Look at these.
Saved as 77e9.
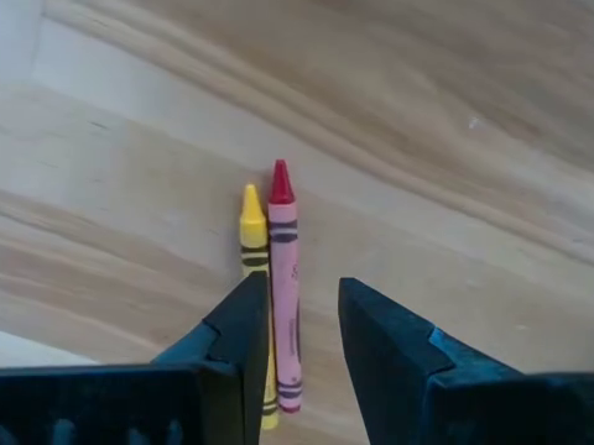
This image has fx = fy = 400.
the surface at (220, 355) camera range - 63 millimeters
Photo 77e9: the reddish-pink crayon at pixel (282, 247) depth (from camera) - 122 millimeters
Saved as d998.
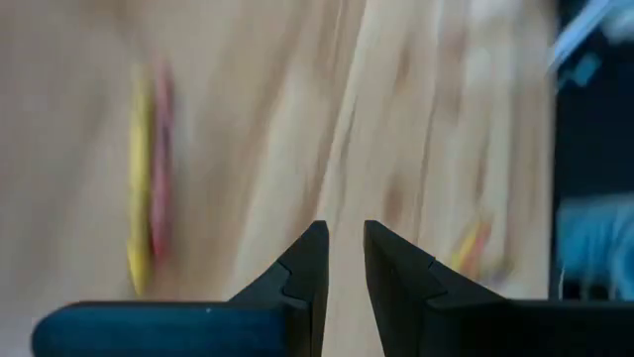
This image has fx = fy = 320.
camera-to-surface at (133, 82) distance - 156 millimeters
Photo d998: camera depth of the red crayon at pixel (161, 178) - 156 millimeters
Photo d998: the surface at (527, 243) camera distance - 344 millimeters
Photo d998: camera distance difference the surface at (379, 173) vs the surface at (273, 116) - 42 millimeters
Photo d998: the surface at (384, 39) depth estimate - 262 millimeters
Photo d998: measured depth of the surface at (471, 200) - 297 millimeters
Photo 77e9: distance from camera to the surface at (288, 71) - 111 millimeters
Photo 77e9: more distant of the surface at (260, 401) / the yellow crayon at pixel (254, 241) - the yellow crayon at pixel (254, 241)
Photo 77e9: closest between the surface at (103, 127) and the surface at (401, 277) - the surface at (103, 127)
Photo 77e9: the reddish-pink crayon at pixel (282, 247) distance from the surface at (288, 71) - 51 millimeters
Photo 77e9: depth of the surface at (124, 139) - 114 millimeters
